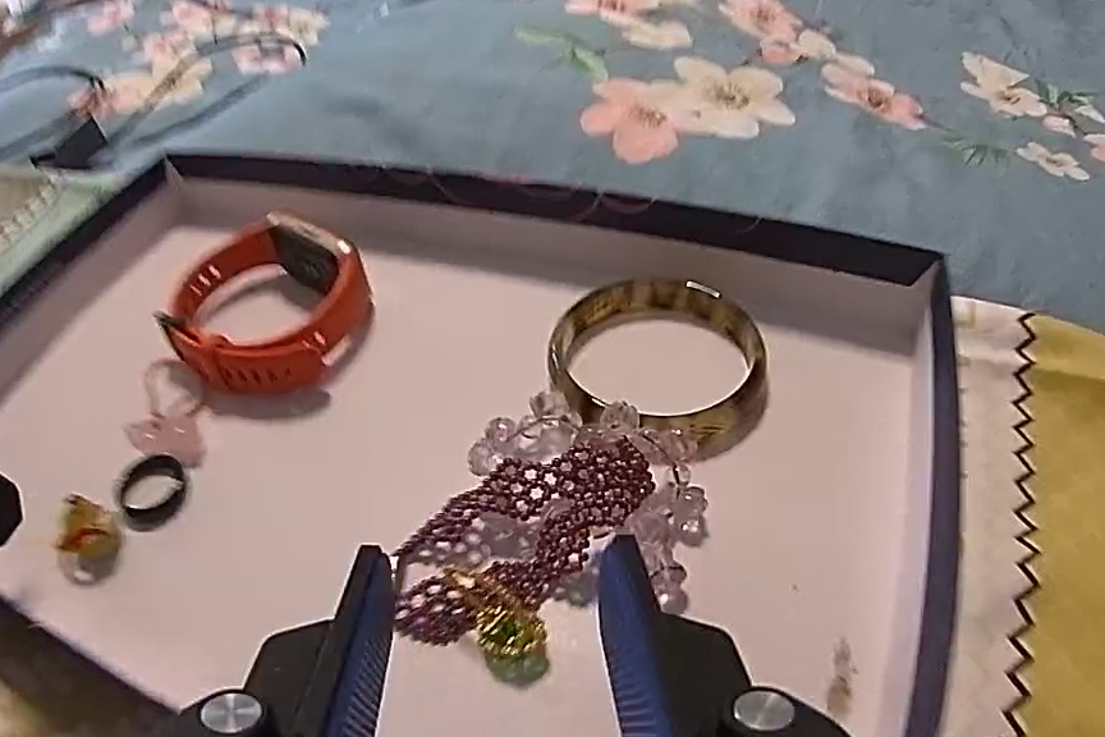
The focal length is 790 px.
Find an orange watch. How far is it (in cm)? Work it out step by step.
Location: (306, 253)
Edges: (208, 385), (329, 233)
Size in pixels = sqrt((329 - 208)^2 + (385 - 233)^2) = 194 px
Real size ≈ 6.2 cm
Depth = focal length * real size / size in pixels = 790 * 6.2 / 194 = 25.2 cm
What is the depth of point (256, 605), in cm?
18.1
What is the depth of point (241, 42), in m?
0.815
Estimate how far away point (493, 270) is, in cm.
26.4
